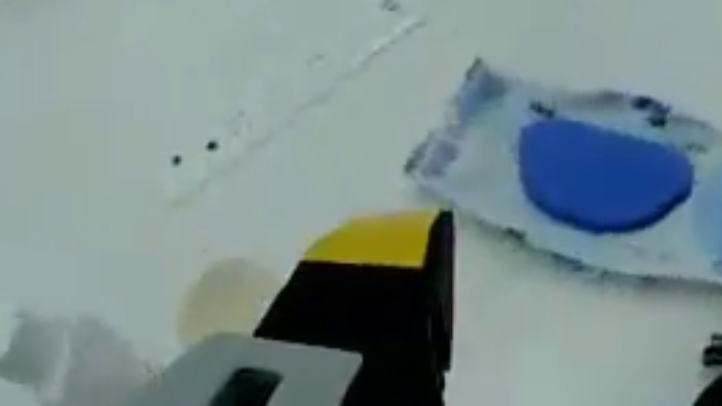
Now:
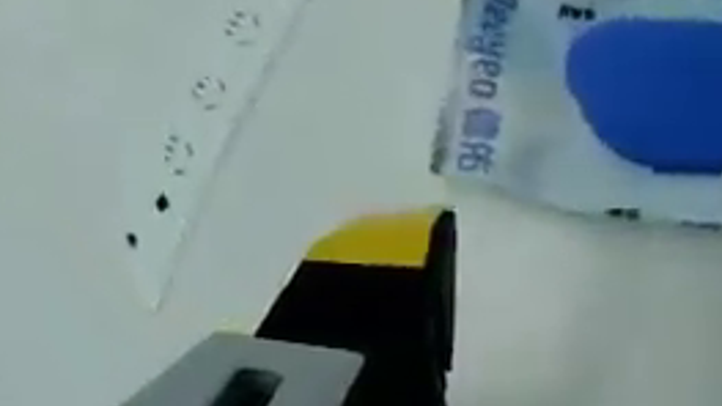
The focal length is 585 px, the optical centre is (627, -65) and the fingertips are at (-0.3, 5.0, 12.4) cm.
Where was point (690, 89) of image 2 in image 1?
[601, 174]
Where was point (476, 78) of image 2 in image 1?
[452, 124]
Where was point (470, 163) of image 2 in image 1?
[430, 173]
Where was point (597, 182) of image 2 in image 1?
[510, 211]
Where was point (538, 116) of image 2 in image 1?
[487, 161]
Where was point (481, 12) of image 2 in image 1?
[477, 89]
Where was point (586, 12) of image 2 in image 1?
[548, 111]
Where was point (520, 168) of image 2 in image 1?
[461, 187]
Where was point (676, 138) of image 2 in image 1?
[577, 202]
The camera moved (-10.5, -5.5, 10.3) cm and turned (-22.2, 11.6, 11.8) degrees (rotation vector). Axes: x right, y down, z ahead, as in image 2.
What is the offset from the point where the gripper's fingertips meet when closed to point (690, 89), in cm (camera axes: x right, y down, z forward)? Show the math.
Match in image 1: (601, 174)
Lens distortion: noticeable, but triangulation still works here
Corrected for the turn = (601, 174) rotated by (22.2, -11.6, -11.8) degrees = (510, -49)
Parallax in x = 510 − 690 = -180 px
Pixels from centre = 510 − 627 = -117 px
Depth = (focal length × move right − pixels from centre × move ahead) ÷ parallax = (585 × (-10.5) − (-117) × 10.3) ÷ (-180) = (-6142.5 − (-1205.1)) ÷ (-180) = -4937.4 ÷ (-180) = 27.4 cm
Right of the camera ≈ 3.0 cm
Down from the camera ≈ 7.4 cm
Offset = (right, down, depth) − fingertips = (3.0, 7.4, 27.4) − (-0.3, 5.0, 12.4) = (3.3, 2.4, 15.0) cm
Between the fingers? no
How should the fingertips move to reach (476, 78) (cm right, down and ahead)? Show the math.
Match in image 1: (452, 124)
Lens distortion: too large to triangulate
Estimated depth ≈ 27.3 cm
Right of the camera ≈ -7.4 cm
Down from the camera ≈ 7.0 cm
Offset = (right, down, depth) − fingertips = (-7.4, 7.0, 27.3) − (-0.3, 5.0, 12.4) = (-7.1, 2.0, 14.9) cm
Between the fingers? no
